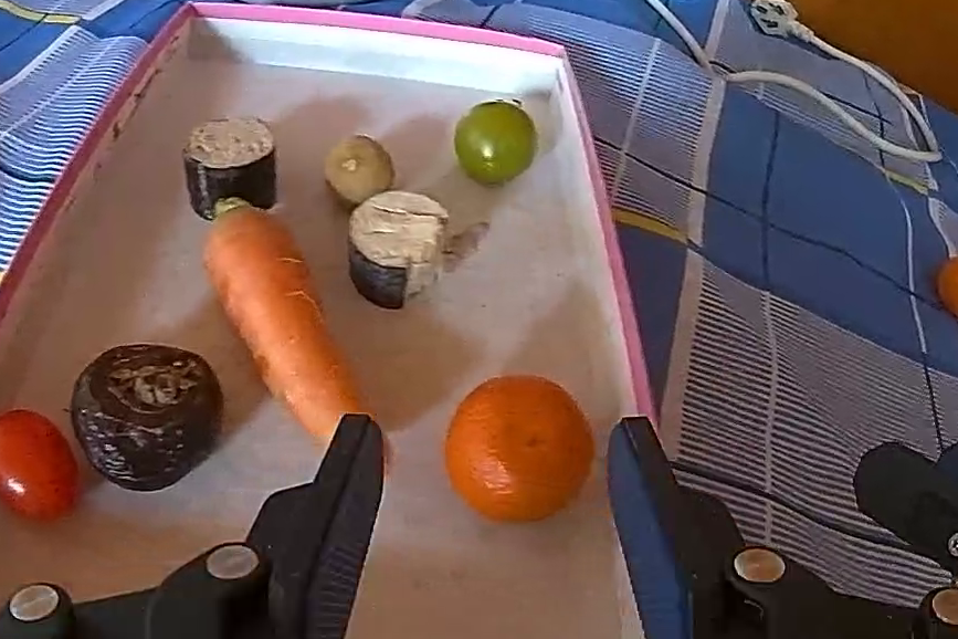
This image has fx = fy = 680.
[request] If x increases rightward in the image, is the image x of the carrot near column 255, row 264 minus the image x of the red tomato near column 29, row 463 positive or negative?
[reply] Positive
[request] Towing the green fruit near column 495, row 135 and the red tomato near column 29, row 463 away from the lens together, is the red tomato near column 29, row 463 the trailing one?
[reply] Yes
[request] If the carrot near column 255, row 264 were nudged slightly to the left from the camera's view, would the carrot near column 255, row 264 and the green fruit near column 495, row 135 end up closer together or further apart?
[reply] Further apart
[request] Judging sizes from this photo as if everything were the same distance away, would you overestimate or underestimate the size of the green fruit near column 495, row 135 relative to the red tomato near column 29, row 463?
[reply] Underestimate
[request] In this frame rotated by 180 degrees, is the red tomato near column 29, row 463 to the left or right of the green fruit near column 495, row 135?
[reply] Right
